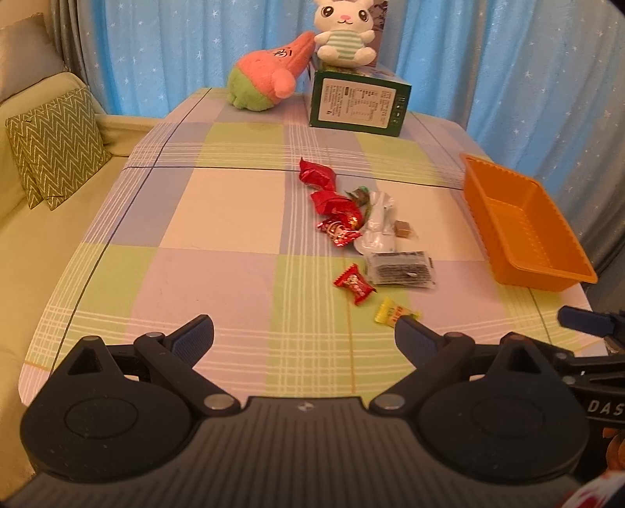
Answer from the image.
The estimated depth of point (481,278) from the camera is 34 centimeters.
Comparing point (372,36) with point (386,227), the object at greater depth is point (372,36).
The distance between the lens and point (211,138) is 50 centimeters.
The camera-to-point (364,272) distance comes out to 33 centimeters.
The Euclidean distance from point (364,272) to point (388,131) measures 40 centimeters.
